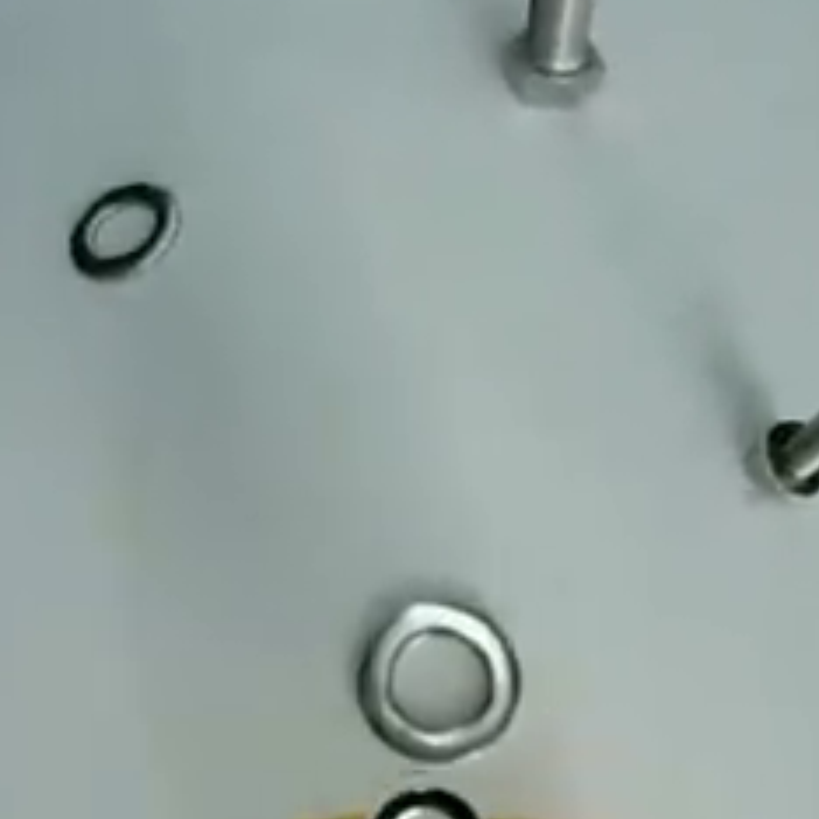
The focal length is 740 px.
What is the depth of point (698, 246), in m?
0.19
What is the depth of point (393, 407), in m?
0.18
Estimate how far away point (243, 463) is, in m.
0.18
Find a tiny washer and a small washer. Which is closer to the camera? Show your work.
Tiny washer: pixel (148, 201), depth ~ 20.3 cm
Small washer: pixel (446, 621), depth ~ 16.4 cm
Depths: 16.4 < 20.3
Answer: small washer
